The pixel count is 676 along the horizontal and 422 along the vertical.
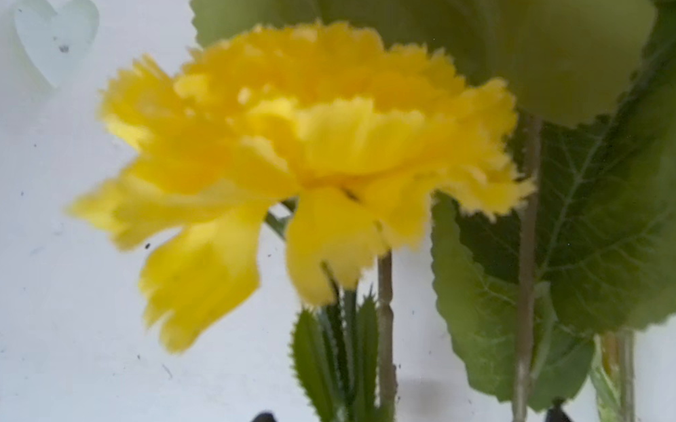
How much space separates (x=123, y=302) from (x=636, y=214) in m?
0.179

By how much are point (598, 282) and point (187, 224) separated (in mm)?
87

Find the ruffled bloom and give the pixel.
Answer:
(312, 138)

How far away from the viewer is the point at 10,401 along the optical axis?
8.09 inches

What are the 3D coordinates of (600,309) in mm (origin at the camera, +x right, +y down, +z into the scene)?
(59, 20, 96)

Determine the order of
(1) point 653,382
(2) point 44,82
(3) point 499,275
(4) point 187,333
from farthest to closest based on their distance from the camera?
1. (2) point 44,82
2. (1) point 653,382
3. (3) point 499,275
4. (4) point 187,333

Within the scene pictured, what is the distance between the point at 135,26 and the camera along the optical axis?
0.602ft

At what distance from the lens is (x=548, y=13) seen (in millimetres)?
76

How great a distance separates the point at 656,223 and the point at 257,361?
5.65 inches

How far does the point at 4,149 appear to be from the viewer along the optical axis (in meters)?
0.198

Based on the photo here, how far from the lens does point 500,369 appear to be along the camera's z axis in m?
0.124

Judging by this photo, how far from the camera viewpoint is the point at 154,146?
74 mm

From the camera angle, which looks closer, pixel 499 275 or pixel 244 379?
pixel 499 275

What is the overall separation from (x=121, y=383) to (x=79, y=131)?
0.091 metres

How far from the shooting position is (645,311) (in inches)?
3.48

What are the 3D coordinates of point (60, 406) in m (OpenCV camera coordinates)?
(-0.104, 0.068, 0.201)

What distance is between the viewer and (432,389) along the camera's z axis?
170mm

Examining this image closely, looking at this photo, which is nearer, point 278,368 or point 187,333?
point 187,333
